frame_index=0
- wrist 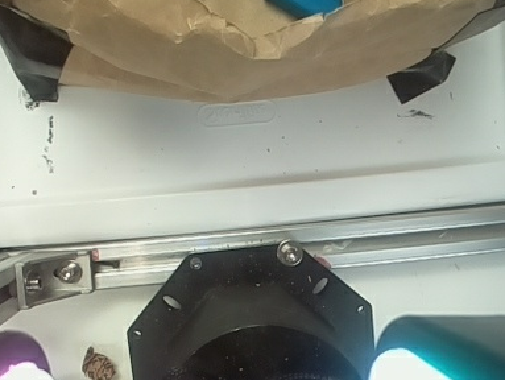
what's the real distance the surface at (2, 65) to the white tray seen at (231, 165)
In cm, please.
18.0cm.

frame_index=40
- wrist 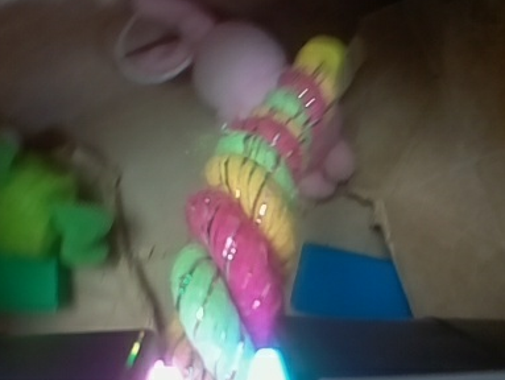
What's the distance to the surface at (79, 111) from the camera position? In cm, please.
16.8cm.

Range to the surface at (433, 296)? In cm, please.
17.9cm.

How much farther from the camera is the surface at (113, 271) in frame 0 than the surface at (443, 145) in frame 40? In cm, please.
11.9cm.

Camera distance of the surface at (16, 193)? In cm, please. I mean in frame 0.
29.2cm.

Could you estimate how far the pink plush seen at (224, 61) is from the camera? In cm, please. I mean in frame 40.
15.4cm.

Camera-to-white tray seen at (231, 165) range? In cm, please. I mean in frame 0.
30.1cm.

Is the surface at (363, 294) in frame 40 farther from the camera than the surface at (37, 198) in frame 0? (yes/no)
No.

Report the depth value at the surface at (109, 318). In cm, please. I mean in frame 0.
31.0cm.

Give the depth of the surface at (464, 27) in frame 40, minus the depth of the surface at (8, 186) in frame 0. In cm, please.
-11.8cm.

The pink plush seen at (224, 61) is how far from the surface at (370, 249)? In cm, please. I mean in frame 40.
9.6cm.

